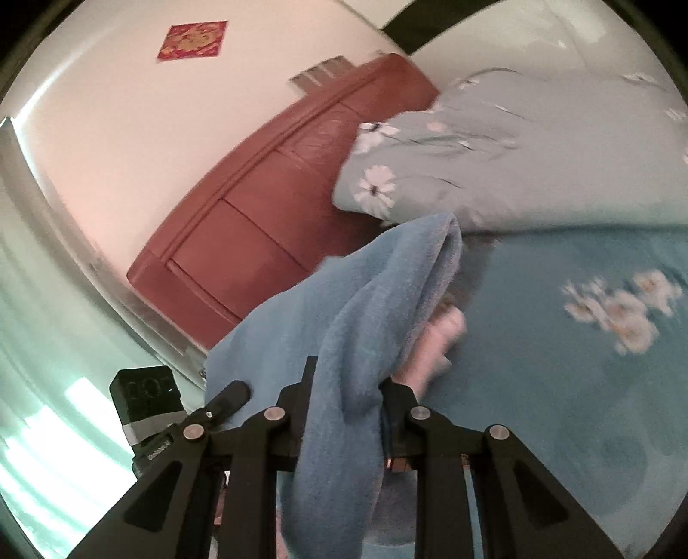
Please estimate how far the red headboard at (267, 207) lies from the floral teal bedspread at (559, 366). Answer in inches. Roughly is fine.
35 in
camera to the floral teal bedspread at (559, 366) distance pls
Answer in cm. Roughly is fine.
26 cm
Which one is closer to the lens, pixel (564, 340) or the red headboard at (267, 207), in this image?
Pixel (564, 340)
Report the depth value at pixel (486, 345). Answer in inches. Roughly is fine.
15 in
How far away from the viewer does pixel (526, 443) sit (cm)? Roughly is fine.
23 cm
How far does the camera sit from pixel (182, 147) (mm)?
814 mm
